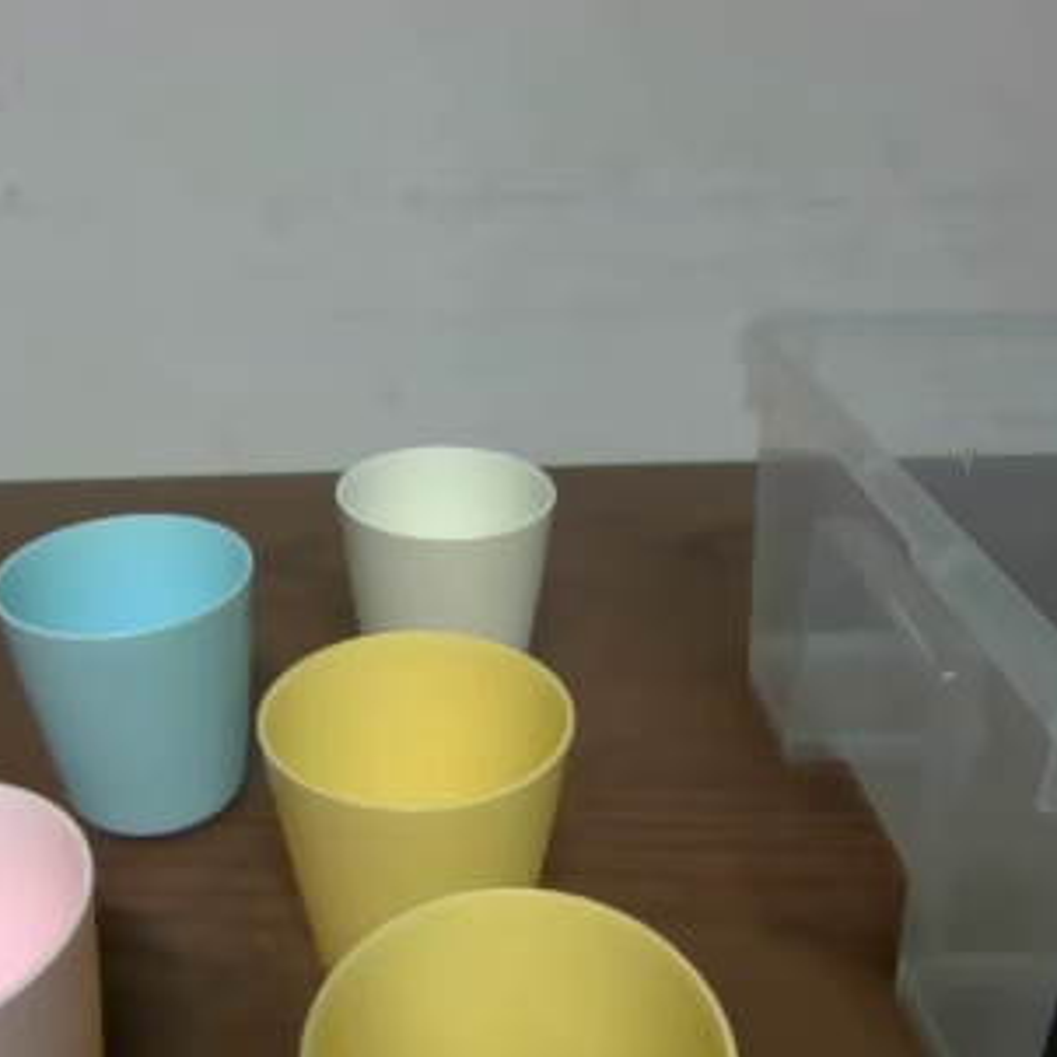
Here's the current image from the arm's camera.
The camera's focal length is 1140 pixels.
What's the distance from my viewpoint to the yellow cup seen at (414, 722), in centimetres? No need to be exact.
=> 32 cm
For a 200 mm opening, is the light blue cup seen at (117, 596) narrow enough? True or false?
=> true
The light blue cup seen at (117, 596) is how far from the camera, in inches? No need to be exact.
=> 14 in
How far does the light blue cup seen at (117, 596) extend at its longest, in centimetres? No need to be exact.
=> 10 cm
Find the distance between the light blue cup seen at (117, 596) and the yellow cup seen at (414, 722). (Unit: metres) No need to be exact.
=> 0.11 m
